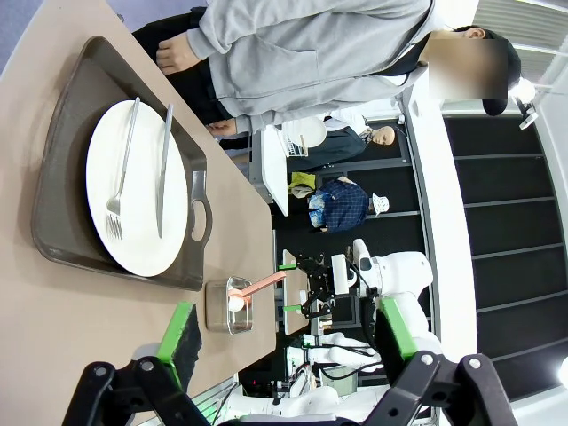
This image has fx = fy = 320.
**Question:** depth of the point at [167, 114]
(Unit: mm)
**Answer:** About 492 millimeters from the camera.

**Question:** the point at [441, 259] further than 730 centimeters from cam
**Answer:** No.

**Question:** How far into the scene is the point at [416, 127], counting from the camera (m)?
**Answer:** Looks like 4.058 meters.

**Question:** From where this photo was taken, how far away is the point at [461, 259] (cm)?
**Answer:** The point at [461, 259] sits about 343.8 centimeters away.

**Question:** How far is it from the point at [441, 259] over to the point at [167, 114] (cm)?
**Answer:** Best guess: 372.6 centimeters.

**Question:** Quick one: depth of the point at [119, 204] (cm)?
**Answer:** Estimated at 37.9 centimeters.

